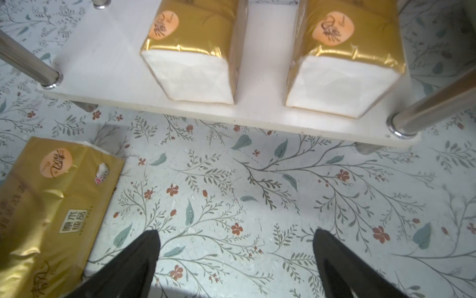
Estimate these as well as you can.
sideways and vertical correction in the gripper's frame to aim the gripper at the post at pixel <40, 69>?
left 26.4 centimetres, up 7.4 centimetres

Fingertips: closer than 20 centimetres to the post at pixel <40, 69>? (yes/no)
no

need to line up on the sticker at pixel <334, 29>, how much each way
right 7.8 centimetres, up 10.6 centimetres

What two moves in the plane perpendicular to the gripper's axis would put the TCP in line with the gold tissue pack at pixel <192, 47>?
left 3.9 centimetres, up 9.5 centimetres

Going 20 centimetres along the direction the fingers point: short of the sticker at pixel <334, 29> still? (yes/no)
no

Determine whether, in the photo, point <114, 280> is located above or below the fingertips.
below

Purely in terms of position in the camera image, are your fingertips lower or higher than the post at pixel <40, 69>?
lower

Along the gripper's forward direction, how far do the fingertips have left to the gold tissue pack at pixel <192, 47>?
10.2 centimetres

